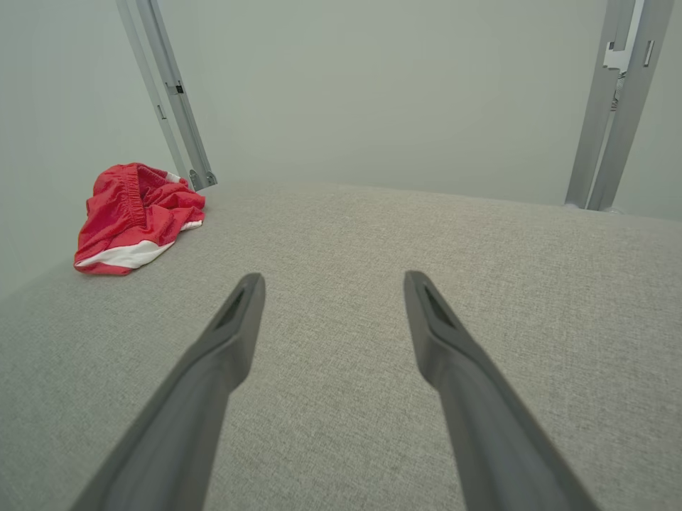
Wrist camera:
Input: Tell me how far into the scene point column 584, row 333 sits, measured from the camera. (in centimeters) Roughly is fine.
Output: 24 cm
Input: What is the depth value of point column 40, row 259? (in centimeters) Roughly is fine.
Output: 70 cm
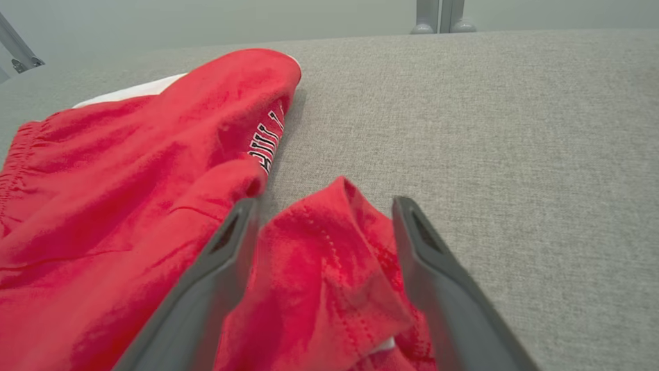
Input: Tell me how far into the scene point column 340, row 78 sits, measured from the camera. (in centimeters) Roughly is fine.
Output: 27 cm
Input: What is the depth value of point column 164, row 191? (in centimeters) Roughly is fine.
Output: 16 cm
